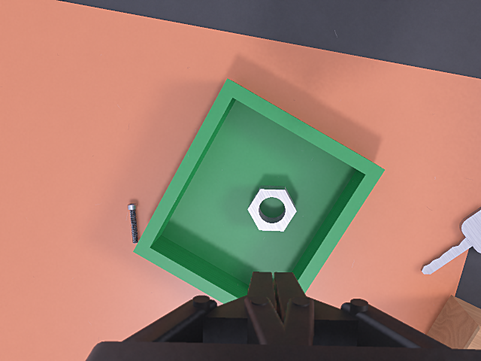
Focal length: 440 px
How much should the hand move in the plane perpendicular to the gripper's axis to point right at the tray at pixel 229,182 in mm? A rough figure will do.
Answer:
19 millimetres to the left, then 14 millimetres up
How far are the fingers' ends from the block?
(A) 174 millimetres
(B) 97 millimetres
Answer:
A
The spot at pixel 137,127 sideways from the fingers: how far?
(A) 78 millimetres to the left
(B) 78 millimetres to the right
Answer:
A
Approach-axis distance from fingertips to the nut, please.
(A) 198 millimetres
(B) 131 millimetres
Answer:
B
Identify the one nearer the gripper fingertips: the key or the spot at pixel 201,254.
(A) the spot at pixel 201,254
(B) the key
Answer:
A
